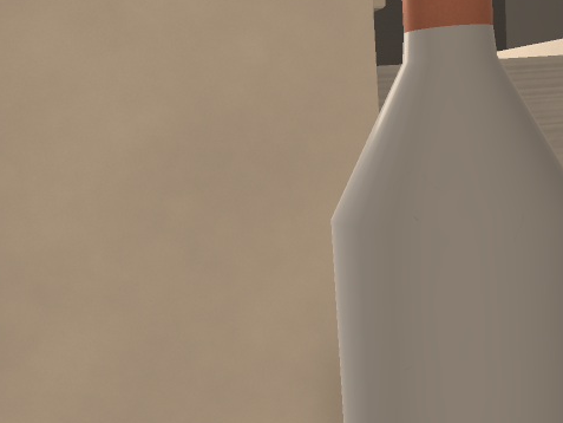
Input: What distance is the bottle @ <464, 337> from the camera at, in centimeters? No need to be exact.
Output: 28 cm
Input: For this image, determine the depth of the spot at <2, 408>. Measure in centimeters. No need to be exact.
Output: 42 cm
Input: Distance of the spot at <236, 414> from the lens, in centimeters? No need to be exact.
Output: 45 cm
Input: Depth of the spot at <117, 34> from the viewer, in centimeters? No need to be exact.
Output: 42 cm
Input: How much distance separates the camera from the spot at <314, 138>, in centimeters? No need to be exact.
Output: 45 cm
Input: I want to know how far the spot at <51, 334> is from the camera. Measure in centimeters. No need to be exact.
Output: 42 cm
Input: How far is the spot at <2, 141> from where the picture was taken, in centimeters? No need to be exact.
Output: 41 cm
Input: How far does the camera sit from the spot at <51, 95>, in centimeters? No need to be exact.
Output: 42 cm
